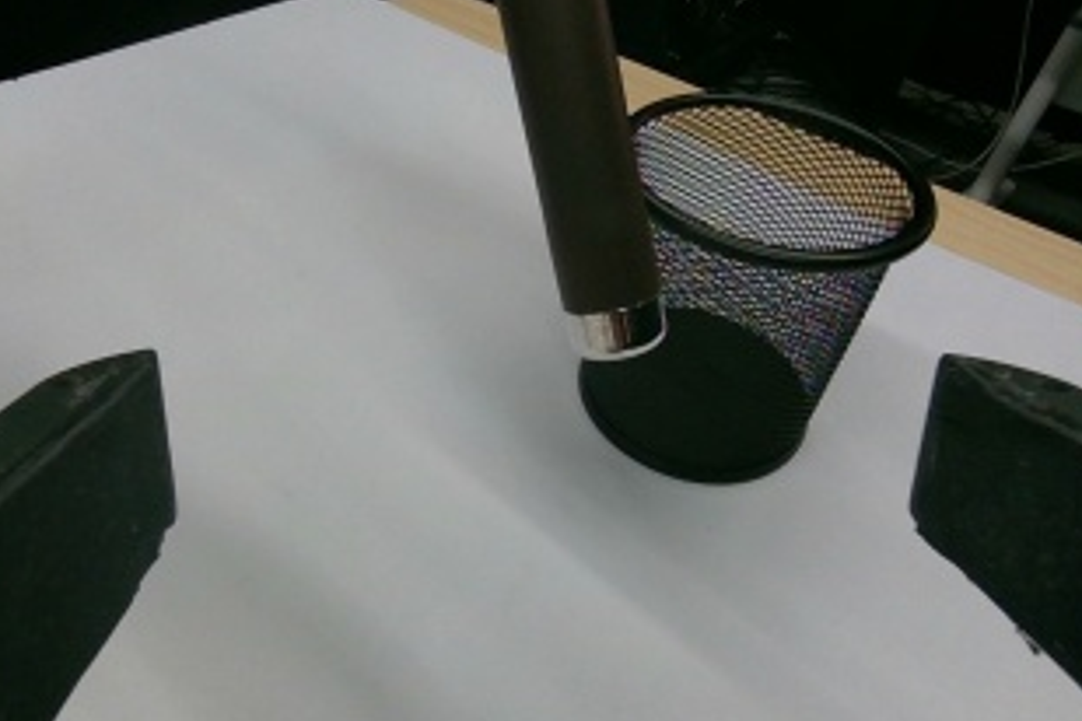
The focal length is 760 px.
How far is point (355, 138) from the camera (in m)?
0.406
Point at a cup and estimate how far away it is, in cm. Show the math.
Position in the image: (789, 204)
Endpoints: (716, 482), (798, 106)
Apparent span = sqrt((798 - 716)^2 + (482 - 106)^2) = 385 px
True span ≈ 12.4 cm
Distance from the camera = focal length * true span / apparent span = 760 * 12.4 / 385 = 24.5 cm
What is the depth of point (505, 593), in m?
0.223
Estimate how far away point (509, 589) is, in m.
0.223
